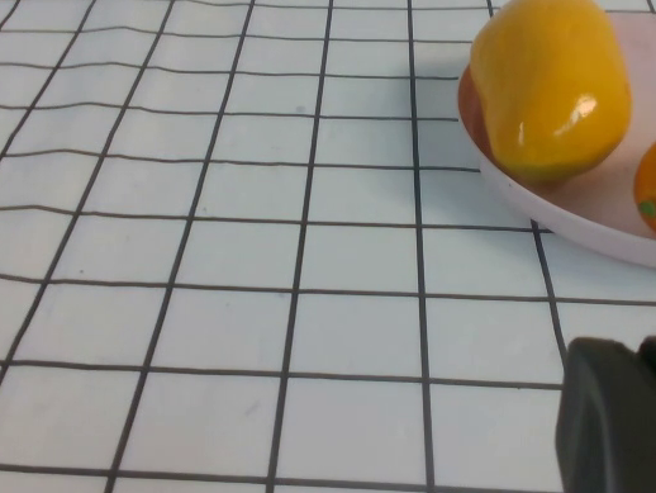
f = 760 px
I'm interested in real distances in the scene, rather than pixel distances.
Question: Report the point-to-point distance between the spot at pixel [77, 124] and the spot at pixel [93, 114].
Answer: 1.0 centimeters.

Question: Is the camera closer to the spot at pixel [345, 43] than to the spot at pixel [44, 425]?
Options: Yes | No
Answer: No

Question: What distance separates the spot at pixel [139, 133] from the camera?
Options: 56.6 centimeters | 35.8 centimeters
Answer: 35.8 centimeters

Question: Estimate the camera's range to the spot at pixel [77, 124].
Options: 36.4 centimeters | 19.8 centimeters
Answer: 36.4 centimeters

Question: Which is further into the scene, the spot at pixel [201, 320] or the spot at pixel [93, 114]?
Options: the spot at pixel [93, 114] | the spot at pixel [201, 320]
Answer: the spot at pixel [93, 114]

